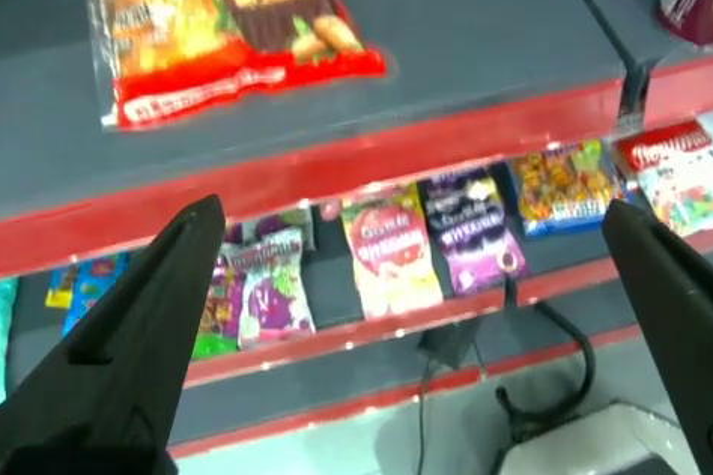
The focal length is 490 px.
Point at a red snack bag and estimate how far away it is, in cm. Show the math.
Location: (218, 27)
Opposite edges: (96, 45), (344, 16)
Apparent span = √((344 - 96)² + (45 - 16)²) = 250 px
True span ≈ 15.7 cm
Depth = focal length × true span / apparent span = 490 × 15.7 / 250 = 30.8 cm
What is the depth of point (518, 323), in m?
1.07
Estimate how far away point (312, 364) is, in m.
1.03
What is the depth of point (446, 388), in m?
1.04
